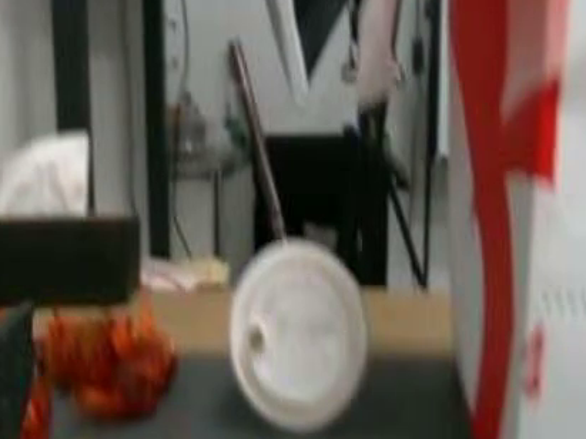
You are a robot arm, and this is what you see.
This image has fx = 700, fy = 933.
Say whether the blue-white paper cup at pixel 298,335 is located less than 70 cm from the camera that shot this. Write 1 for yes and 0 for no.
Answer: 1
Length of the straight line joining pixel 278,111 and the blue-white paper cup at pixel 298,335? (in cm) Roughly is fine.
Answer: 256 cm.
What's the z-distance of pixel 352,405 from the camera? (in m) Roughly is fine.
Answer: 0.48 m.
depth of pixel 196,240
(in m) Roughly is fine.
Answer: 1.93 m.
